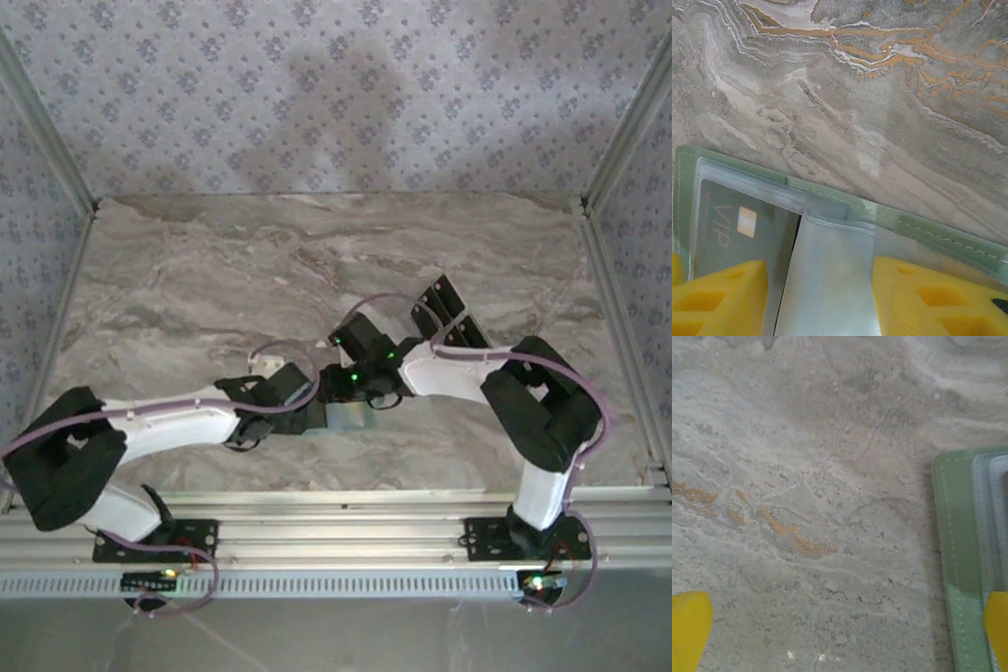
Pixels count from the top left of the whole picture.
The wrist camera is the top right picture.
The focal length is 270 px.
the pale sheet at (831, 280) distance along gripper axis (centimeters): 0.7
